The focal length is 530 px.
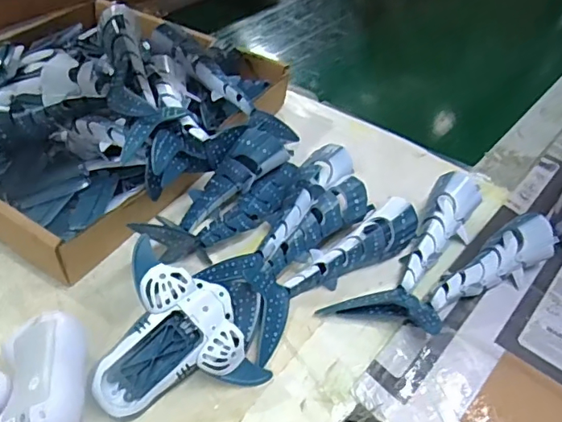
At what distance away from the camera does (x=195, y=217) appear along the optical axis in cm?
53.8

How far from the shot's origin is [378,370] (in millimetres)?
437

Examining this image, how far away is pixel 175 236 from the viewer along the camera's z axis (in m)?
0.476

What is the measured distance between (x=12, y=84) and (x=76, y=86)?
13.9 cm

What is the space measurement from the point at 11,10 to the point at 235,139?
550 millimetres

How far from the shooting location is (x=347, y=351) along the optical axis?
0.445 metres

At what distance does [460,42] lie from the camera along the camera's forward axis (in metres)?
1.478

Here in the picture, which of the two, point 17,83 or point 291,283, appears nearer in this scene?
point 291,283

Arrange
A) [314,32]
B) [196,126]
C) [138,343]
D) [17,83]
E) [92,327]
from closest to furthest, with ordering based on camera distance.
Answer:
[138,343]
[92,327]
[196,126]
[17,83]
[314,32]

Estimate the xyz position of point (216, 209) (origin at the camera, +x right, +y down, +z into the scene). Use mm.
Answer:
(-66, -1, 545)

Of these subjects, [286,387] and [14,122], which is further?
[14,122]

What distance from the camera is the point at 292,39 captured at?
2.989 feet

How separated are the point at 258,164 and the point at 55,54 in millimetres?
359

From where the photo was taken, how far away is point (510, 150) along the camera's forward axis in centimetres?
68.3

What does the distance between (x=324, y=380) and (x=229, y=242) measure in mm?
175

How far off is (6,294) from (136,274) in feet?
0.522

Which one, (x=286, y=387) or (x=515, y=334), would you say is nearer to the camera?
(x=286, y=387)

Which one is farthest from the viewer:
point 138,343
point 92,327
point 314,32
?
point 314,32

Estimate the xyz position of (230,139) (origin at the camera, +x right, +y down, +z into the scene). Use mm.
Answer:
(-51, -71, 535)

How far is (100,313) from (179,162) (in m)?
0.162

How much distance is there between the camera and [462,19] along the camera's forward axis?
1.425 meters

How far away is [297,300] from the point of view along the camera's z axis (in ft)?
1.585

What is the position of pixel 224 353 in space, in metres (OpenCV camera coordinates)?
(-0.043, 0.109, 0.402)
